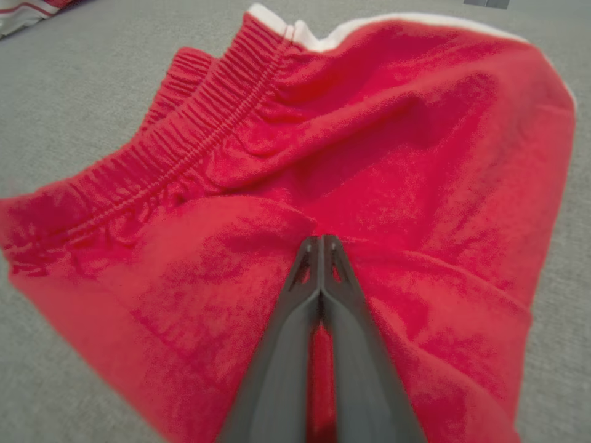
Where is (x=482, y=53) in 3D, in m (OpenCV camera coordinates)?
(0.066, -0.059, 0.102)

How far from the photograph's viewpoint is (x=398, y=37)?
0.104m

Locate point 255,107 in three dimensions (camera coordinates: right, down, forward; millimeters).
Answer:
(-15, -43, 116)

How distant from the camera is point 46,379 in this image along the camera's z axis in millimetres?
109

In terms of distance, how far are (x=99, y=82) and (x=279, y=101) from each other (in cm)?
16.7

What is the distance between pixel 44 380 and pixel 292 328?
0.102m

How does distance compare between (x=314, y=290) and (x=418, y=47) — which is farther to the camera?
(x=418, y=47)

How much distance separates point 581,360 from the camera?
0.084 m

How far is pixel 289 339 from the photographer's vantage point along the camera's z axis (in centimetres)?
6.8

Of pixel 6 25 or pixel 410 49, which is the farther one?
pixel 6 25

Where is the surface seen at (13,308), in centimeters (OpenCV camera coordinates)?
(-11.6, 3.6, 12.6)

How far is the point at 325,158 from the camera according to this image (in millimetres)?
114

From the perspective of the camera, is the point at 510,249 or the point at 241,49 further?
the point at 241,49

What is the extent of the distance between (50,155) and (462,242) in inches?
8.32

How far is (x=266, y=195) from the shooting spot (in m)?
0.116

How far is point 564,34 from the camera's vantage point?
191mm

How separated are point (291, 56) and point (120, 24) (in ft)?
0.825

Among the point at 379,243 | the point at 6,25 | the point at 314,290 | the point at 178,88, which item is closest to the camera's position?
the point at 314,290

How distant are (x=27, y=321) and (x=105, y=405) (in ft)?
0.174

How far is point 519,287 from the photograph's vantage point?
0.091 metres

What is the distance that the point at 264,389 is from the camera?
2.29 inches

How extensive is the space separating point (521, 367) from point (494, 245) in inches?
1.42

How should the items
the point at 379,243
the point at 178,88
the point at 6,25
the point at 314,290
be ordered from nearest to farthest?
the point at 314,290 → the point at 379,243 → the point at 178,88 → the point at 6,25
